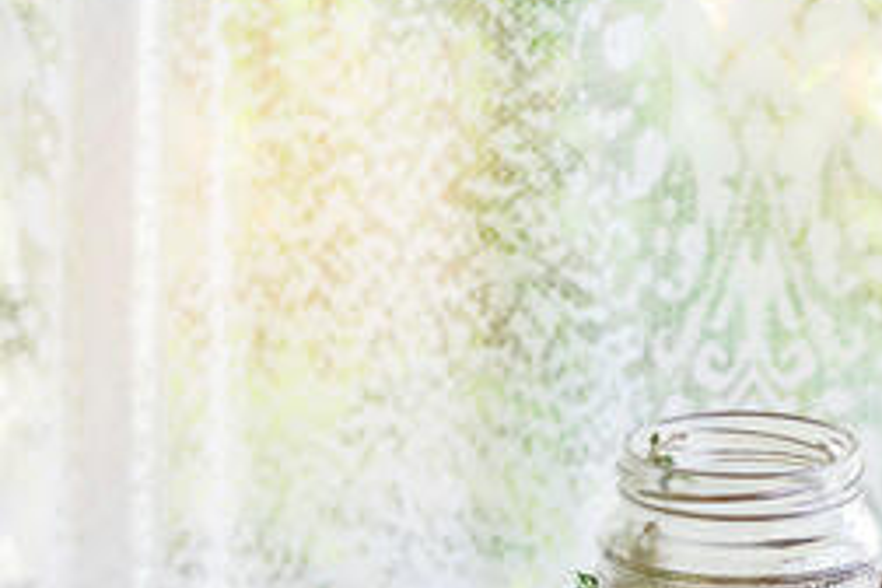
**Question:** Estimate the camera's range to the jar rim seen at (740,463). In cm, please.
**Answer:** around 128 cm

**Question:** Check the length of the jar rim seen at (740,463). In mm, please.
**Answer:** around 81 mm

